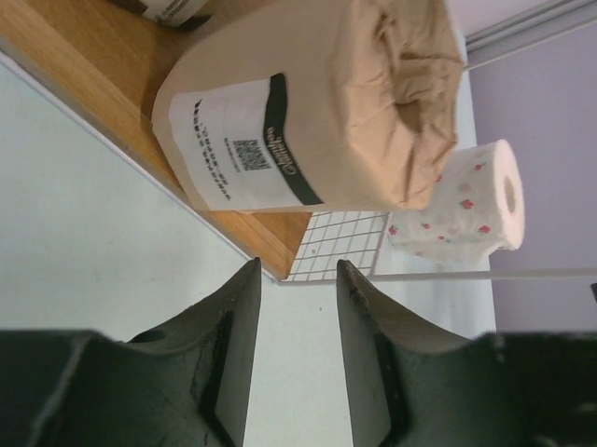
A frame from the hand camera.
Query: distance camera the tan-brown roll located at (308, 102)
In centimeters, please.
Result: 13.7 cm
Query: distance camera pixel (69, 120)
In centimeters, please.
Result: 17.2 cm
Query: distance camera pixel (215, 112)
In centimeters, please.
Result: 16.0 cm
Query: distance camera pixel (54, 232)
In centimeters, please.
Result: 16.3 cm
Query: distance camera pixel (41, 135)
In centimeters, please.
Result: 16.3 cm
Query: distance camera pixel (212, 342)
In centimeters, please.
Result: 7.4 cm
